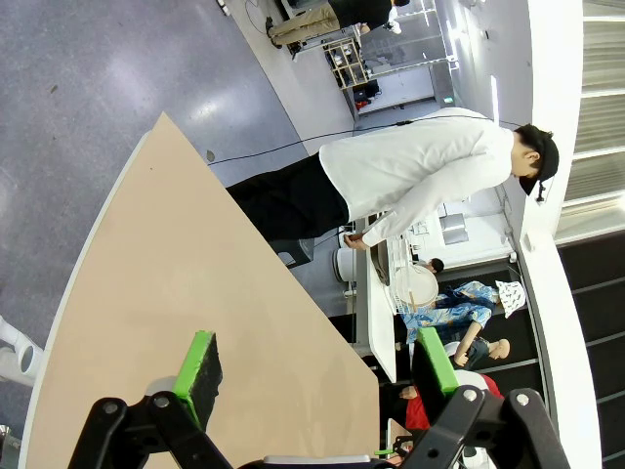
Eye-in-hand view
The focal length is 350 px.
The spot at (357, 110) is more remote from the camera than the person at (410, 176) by 510 cm.
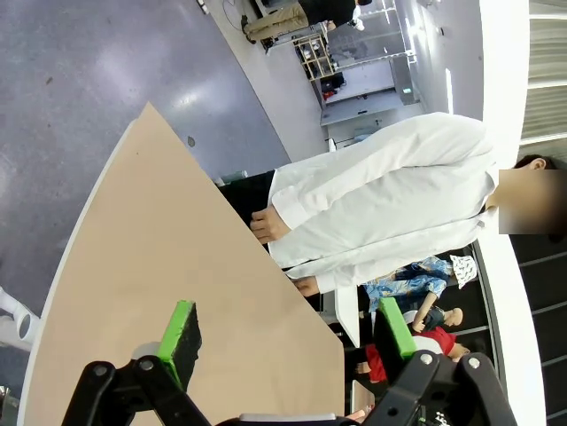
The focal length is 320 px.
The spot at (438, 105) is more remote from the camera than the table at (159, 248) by 445 cm.
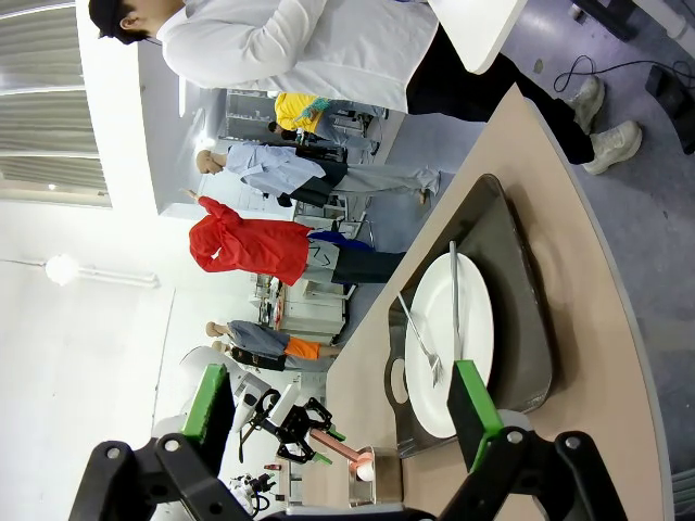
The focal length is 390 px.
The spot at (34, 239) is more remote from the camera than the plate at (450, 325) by 390 cm.
